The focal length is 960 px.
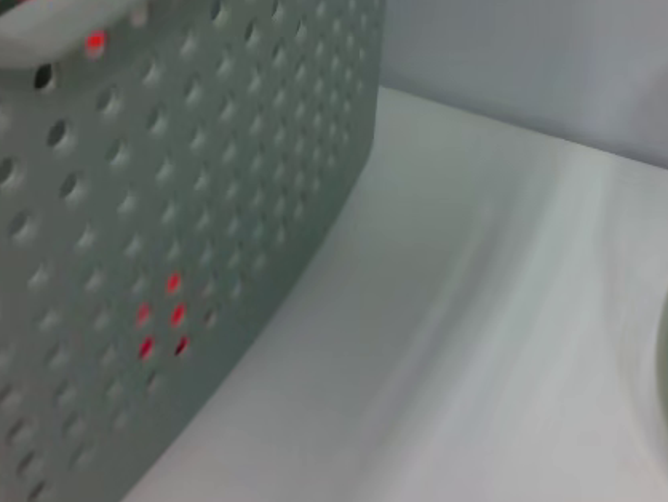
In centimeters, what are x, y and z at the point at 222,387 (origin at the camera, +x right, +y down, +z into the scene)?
(-2.7, 3.4, 24.2)

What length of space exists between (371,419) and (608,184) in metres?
0.11

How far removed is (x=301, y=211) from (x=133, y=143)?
8.5 centimetres

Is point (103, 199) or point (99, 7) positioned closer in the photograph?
point (99, 7)

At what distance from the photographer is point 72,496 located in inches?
7.71

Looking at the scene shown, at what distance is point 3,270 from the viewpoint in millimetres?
146

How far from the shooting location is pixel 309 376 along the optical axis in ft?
0.80

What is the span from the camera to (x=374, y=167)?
0.30 m

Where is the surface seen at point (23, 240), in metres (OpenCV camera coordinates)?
(-0.046, -0.002, 0.146)

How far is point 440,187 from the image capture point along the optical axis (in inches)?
11.59

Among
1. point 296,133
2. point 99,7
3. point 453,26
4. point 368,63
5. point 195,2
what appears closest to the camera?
point 99,7

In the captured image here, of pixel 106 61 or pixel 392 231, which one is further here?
pixel 392 231

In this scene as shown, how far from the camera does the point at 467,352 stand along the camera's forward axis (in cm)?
24.9

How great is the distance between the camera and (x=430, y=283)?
10.47 inches

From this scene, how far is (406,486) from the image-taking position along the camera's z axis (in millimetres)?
221

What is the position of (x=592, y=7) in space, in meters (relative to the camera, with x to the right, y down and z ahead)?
(0.074, -0.070, 0.276)

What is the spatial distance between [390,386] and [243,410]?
3.7 cm

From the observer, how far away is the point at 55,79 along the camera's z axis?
136 millimetres

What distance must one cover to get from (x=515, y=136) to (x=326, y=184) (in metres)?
0.09

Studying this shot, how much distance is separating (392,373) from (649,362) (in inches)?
2.59

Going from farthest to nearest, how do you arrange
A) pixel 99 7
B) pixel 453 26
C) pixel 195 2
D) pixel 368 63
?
pixel 453 26, pixel 368 63, pixel 195 2, pixel 99 7

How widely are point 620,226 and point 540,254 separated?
2.8 cm

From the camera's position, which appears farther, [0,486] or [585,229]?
[585,229]
